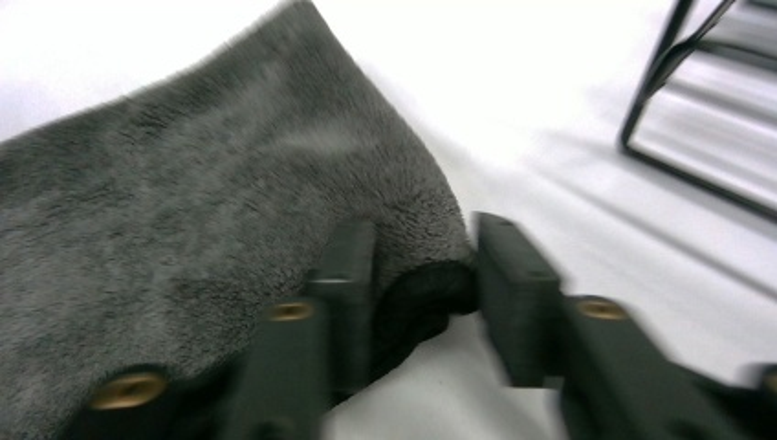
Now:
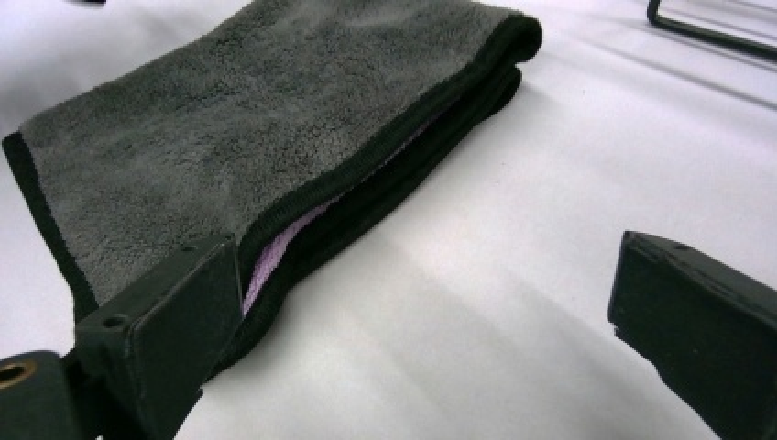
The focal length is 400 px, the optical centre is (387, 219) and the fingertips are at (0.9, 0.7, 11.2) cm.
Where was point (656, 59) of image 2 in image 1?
[635, 210]
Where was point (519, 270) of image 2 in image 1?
out of view
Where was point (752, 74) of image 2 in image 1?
[753, 244]
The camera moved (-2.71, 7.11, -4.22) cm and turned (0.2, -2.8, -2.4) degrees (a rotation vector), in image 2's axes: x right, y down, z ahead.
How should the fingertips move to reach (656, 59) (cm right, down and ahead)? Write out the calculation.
In image 1: (635, 210)
Lens distortion: small
With the camera's turn undone = (635, 210) rotated by (-0.2, 2.8, 2.4) degrees = (663, 222)
Shift in y = 222 - 59 = 163 px
Pixels from centre = 222 - 219 = 3 px
Depth = (focal length · move down - pixels from centre · move ahead) / shift = (400 · 7.11 - 3 · (-4.22)) / 163 = (2844 - (-12.66)) / 163 = 2856.66 / 163 = 17.5 cm
Right of the camera ≈ 11.9 cm
Down from the camera ≈ -7.1 cm
Offset = (right, down, depth) - fingertips = (11.9, -7.1, 17.5) - (0.9, 0.7, 11.2) = (11.0, -7.8, 6.3) cm
Is that point where the fingertips would close? no
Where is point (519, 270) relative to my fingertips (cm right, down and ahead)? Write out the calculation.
In image 1: out of view, so can't triangulate
Estimated depth ≈ 13.3 cm
Right of the camera = (x - centre x) · depth / focal length = (519 - 387) · 13.3 / 400 = 4.4 cm
Down from the camera = (y - centre y) · depth / focal length = (270 - 219) · 13.3 / 400 = 1.7 cm
Offset = (right, down, depth) - fingertips = (4.4, 1.7, 13.3) - (0.9, 0.7, 11.2) = (3.5, 1.0, 2.1) cm
Is that point where the fingertips would close? no
